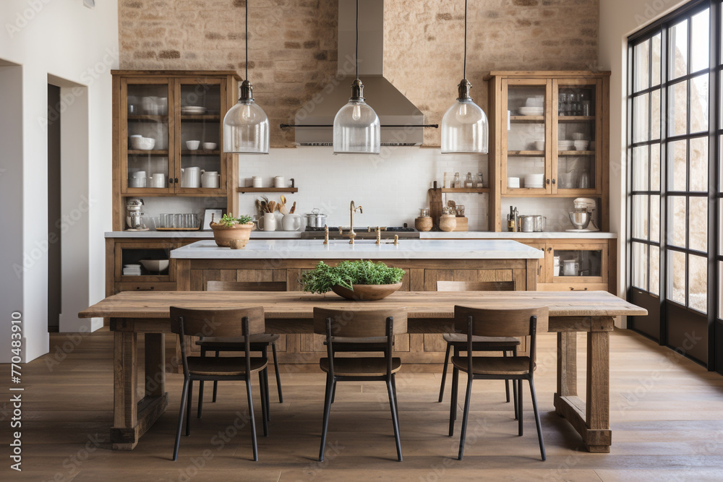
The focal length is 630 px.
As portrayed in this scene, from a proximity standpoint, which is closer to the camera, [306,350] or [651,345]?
[306,350]

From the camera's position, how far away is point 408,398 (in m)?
4.38

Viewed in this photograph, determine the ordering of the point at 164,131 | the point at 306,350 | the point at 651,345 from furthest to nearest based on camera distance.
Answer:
the point at 164,131
the point at 651,345
the point at 306,350

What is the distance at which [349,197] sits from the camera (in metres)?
7.70

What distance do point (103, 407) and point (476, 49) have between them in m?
5.69

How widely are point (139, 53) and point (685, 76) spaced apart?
5.88m

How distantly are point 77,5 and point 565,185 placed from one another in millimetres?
5501

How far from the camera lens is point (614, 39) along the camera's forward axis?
22.8 feet

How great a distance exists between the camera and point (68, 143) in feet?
21.1

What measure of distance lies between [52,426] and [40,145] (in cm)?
266

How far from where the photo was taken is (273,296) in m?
3.85

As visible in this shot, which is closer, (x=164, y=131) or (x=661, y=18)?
(x=661, y=18)

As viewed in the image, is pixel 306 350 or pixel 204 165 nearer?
pixel 306 350

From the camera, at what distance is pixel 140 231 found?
22.5ft

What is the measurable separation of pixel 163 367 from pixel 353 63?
172 inches

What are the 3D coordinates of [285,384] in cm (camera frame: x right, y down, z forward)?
(-57, 108, 473)

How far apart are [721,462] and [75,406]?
3878 millimetres

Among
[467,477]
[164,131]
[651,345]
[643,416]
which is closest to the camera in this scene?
[467,477]

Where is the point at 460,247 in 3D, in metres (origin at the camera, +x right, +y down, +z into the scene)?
(0.84, 0.05, 5.29)

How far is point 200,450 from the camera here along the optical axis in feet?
11.4

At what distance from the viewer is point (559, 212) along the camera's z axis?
760cm

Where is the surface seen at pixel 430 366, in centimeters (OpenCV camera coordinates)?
(56, 102, 509)

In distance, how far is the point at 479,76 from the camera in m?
7.51
